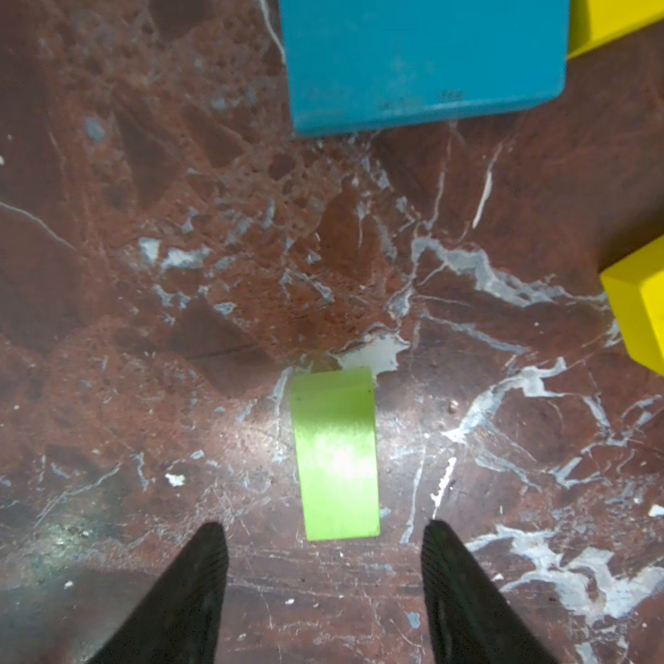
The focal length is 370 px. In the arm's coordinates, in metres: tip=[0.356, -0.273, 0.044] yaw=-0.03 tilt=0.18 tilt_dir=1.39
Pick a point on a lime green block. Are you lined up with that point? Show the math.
Lime green block: pixel (332, 399)
Where the gripper would land: (323, 486)
Offset right in the picture ≈ 0.003 m
Offset up in the picture ≈ 0.028 m
Picture right, in the arm's axes = (cos(yaw), sin(yaw)) = (cos(-0.03), sin(-0.03)) = (1.000, -0.030)
Picture up, in the arm's axes = (-sin(yaw), cos(yaw)) = (0.030, 1.000)
Move = offset right × picture right + offset up × picture up = 0.003 × (1.000, -0.030) + 0.028 × (0.030, 1.000) = (0.004, 0.028) m
Target = tip + move = (0.356, -0.273) + (0.004, 0.028) = (0.360, -0.245) m
Length of the move = √(0.004² + 0.028²) = 0.028 m
Lined up (within 0.02 m)? 0.028 ≥ 0.02, so no
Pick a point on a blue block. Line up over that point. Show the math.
Blue block: pixel (387, 63)
Where the gripper would land: (323, 486)
Offset right in the picture ≈ 0.014 m
Offset up in the picture ≈ 0.104 m
Picture right, in the arm's axes = (cos(yaw), sin(yaw)) = (cos(-0.03), sin(-0.03)) = (1.000, -0.030)
Picture up, in the arm's axes = (-sin(yaw), cos(yaw)) = (0.030, 1.000)
Move = offset right × picture right + offset up × picture up = 0.014 × (1.000, -0.030) + 0.104 × (0.030, 1.000) = (0.017, 0.104) m
Target = tip + move = (0.356, -0.273) + (0.017, 0.104) = (0.373, -0.169) m
Length of the move = √(0.017² + 0.104²) = 0.105 m
Lined up already (within 0.02 m)? 0.105 ≥ 0.02, so no
